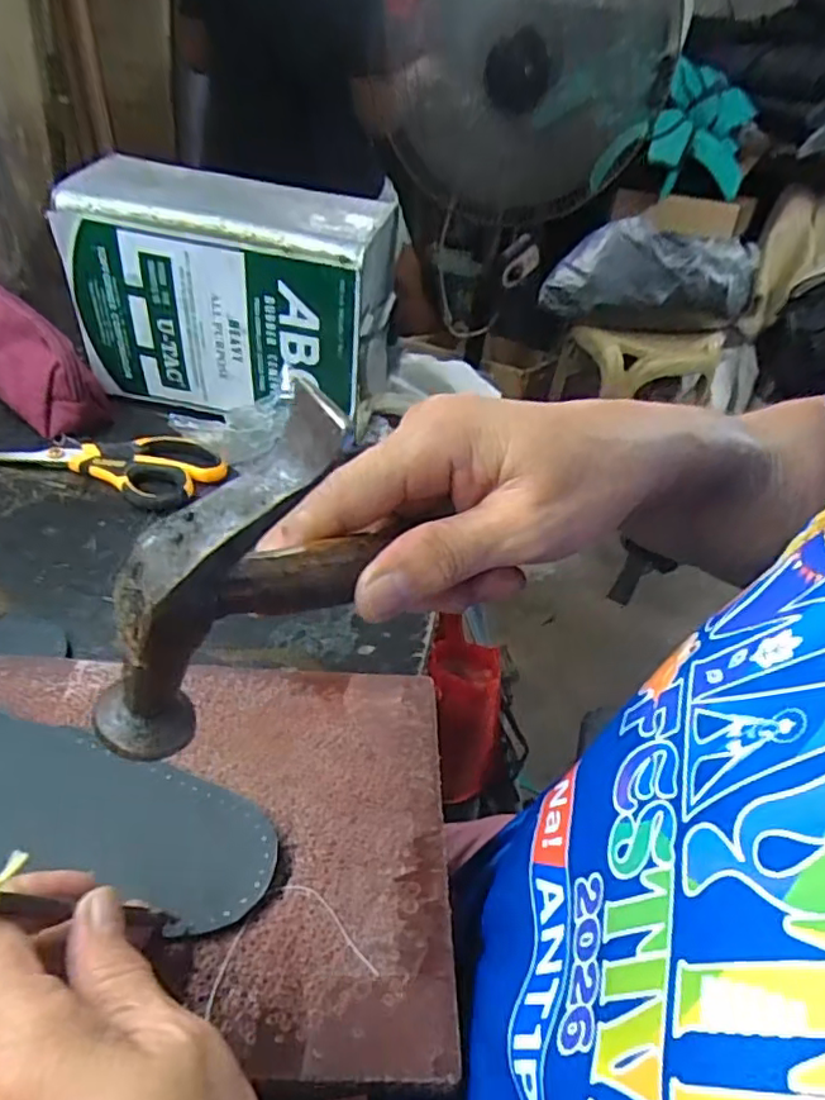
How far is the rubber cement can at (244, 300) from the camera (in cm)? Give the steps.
Opposite edges: (49, 229), (400, 229)
True span: about 28.0 cm
Apparent span = 400 - 49 = 351 px
Focal length: about 710 px
Distance from the camera = focal length * true span / apparent span = 710 * 28.0 / 351 = 56.6 cm
